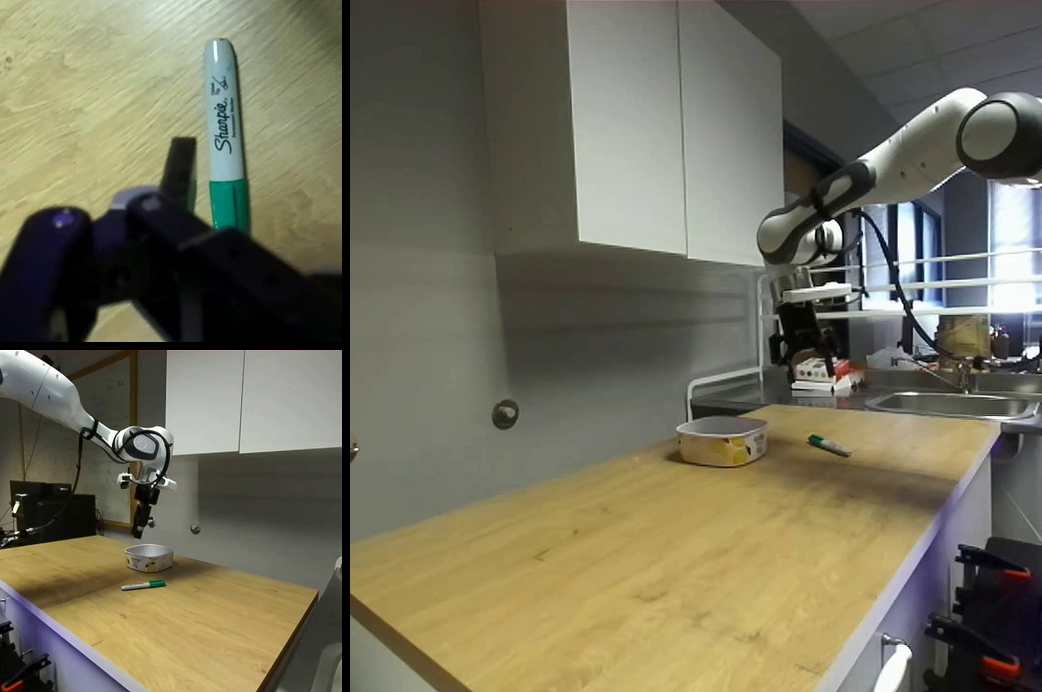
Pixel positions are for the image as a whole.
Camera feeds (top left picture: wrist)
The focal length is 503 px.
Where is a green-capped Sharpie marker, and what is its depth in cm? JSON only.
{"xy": [222, 118], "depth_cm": 31.2}
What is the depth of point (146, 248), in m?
0.11
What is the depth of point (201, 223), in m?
0.11
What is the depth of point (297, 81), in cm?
31.6
